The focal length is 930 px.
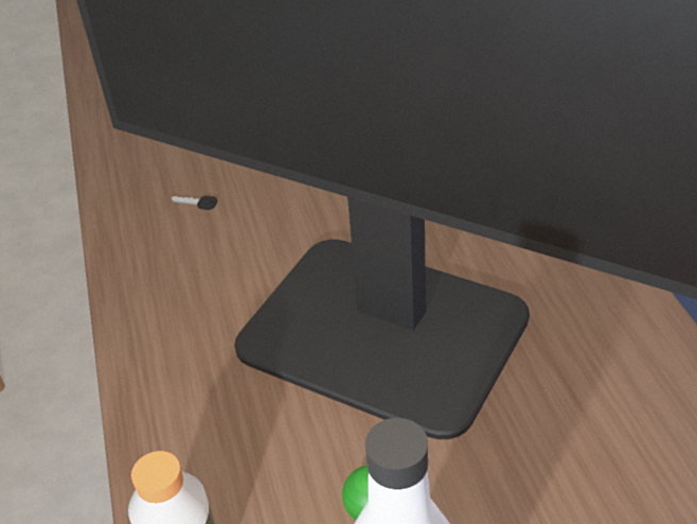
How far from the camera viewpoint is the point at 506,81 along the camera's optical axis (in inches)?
22.83

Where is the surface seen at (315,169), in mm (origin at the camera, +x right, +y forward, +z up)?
(-26, 716, 71)

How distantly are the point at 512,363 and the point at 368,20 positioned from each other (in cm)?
32.1

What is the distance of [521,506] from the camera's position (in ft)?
2.216

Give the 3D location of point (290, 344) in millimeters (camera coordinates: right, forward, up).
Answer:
(-49, 795, -70)

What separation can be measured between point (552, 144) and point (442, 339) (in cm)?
24.5

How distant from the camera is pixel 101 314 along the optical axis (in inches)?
33.55

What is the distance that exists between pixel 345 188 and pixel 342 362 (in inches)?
6.04

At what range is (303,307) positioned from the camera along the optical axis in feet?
2.715

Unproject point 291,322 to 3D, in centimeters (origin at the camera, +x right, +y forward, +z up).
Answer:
(-5.0, 81.4, -5.3)

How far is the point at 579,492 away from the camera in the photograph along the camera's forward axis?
681mm

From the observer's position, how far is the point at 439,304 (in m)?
0.818

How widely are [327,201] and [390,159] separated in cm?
28.6

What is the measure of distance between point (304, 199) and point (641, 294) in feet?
1.129

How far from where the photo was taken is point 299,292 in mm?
842

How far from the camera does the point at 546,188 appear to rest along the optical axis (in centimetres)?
61.7

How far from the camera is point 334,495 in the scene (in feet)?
2.272
